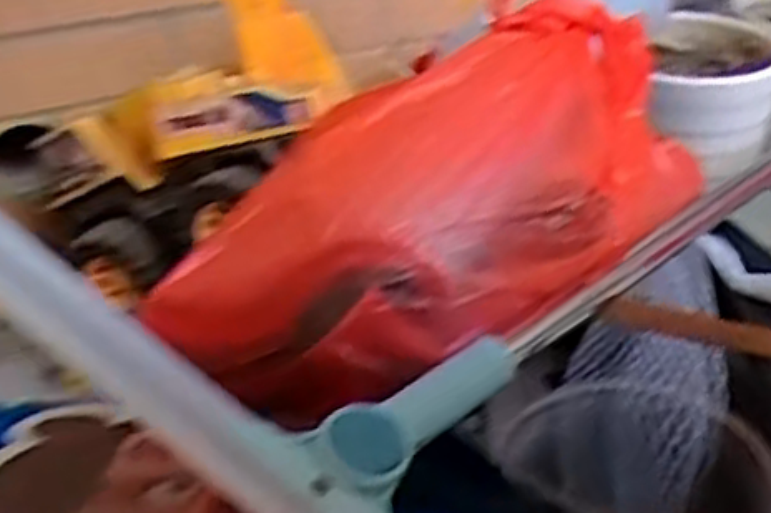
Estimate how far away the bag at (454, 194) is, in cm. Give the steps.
Endpoints: (144, 326), (650, 59)
Real size ≈ 33.6 cm
Size in the image = √((650 − 144)² + (326 − 59)²) = 572 px
Focal length ≈ 1030 px
Depth = focal length × real size / size in the image = 1030 × 33.6 / 572 = 60.5 cm
